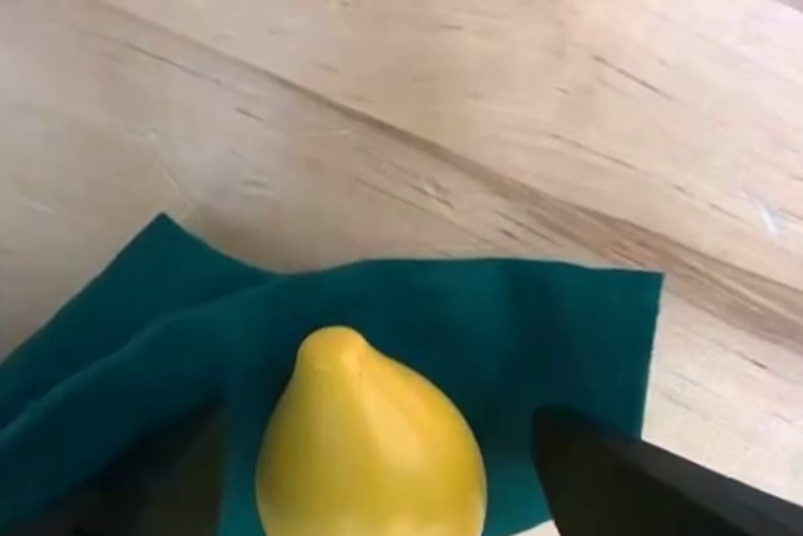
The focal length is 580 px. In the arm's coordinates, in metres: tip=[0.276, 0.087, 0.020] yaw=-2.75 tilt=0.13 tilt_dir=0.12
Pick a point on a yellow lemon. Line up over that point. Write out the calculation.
Yellow lemon: at (372, 470)
Where the gripper would land: (381, 429)
Error right in the image ≈ -0.001 m
Error up in the image ≈ -0.004 m
Image right, in the arm's axes = (cos(yaw), sin(yaw)) = (cos(-2.75), sin(-2.75)) = (-0.924, -0.382)
Image up, in the arm's axes = (-sin(yaw), cos(yaw)) = (0.382, -0.924)
Move = error right × image right + error up × image up = -0.001 × (-0.924, -0.382) + (-0.004) × (0.382, -0.924) = (-0.001, 0.004) m
New position = tip + move = (0.276, 0.087) + (-0.001, 0.004) = (0.275, 0.091) m
Length of the move = √((-0.001)² + 0.004²) = 0.004 m
Lined up before moving (within 0.02 m)? 0.004 < 0.02, so yes
